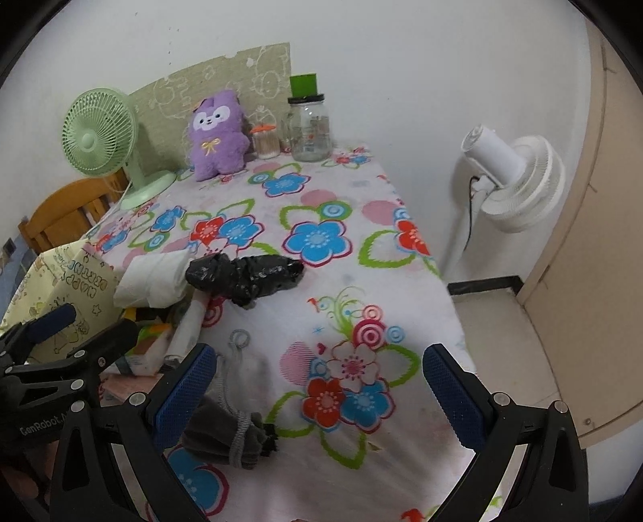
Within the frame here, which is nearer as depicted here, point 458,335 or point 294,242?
point 458,335

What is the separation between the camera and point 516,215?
0.416 meters

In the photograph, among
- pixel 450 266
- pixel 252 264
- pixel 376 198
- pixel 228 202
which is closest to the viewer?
pixel 252 264

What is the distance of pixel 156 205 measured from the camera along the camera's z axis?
17.13 inches

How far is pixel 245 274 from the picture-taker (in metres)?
0.224

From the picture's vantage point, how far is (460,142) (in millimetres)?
550

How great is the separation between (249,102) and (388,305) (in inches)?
22.45

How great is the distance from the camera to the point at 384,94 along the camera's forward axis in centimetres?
47.5

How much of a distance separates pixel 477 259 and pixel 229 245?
39.81 inches

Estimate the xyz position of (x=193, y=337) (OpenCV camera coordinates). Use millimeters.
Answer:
(-110, 54, 191)

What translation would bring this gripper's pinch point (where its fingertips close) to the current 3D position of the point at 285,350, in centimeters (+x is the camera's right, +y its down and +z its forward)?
(-2.9, 2.5, 6.5)

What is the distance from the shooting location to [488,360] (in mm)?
856

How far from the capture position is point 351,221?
312 mm

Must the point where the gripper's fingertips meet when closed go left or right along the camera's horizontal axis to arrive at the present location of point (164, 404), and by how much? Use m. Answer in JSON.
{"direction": "left", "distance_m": 0.052}

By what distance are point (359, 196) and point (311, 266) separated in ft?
0.522

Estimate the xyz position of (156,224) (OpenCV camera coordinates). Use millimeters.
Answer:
(-296, -92, 373)

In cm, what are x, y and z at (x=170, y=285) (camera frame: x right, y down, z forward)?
(-13.2, 0.9, 19.1)

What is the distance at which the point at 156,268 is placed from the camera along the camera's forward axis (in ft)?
0.674

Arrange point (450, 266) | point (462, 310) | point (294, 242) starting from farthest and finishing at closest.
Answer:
1. point (462, 310)
2. point (450, 266)
3. point (294, 242)

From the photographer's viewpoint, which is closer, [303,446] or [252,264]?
[303,446]

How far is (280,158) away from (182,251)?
363 millimetres

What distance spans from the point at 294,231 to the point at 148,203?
402mm

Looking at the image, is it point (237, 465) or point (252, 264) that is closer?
point (237, 465)

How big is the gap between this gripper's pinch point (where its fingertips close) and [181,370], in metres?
0.073

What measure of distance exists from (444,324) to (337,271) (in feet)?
0.384

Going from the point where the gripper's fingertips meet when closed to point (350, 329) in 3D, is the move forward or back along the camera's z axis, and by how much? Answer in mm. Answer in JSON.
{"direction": "forward", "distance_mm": 75}

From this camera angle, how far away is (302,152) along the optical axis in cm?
45.7
